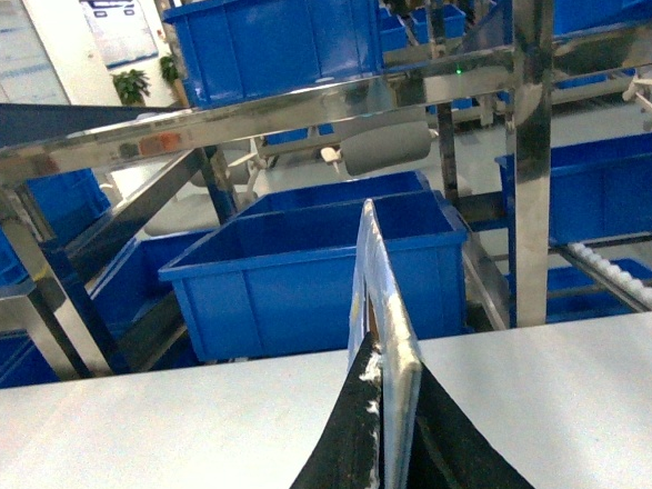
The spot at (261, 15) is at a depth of 71.3 cm.
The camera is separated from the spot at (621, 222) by 93.3 cm.
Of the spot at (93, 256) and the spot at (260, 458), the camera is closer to the spot at (260, 458).
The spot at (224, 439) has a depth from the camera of 53.8 cm.
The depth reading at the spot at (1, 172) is 56.0 cm.
